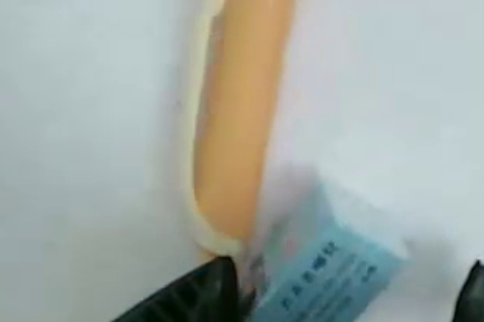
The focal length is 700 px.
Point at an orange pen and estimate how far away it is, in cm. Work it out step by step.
Location: (234, 94)
Edge pixels: (200, 20), (287, 37)
Span in the image = sqrt((287 - 200)**2 + (37 - 20)**2) = 89 px
True span ~ 1.7 cm
Depth = focal length * true span / span in the image = 700 * 1.7 / 89 = 13.4 cm
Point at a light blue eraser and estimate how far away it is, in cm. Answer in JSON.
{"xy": [327, 259], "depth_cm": 12.6}
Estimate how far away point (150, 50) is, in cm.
13.6
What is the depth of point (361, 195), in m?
0.143
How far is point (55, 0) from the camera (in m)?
0.133
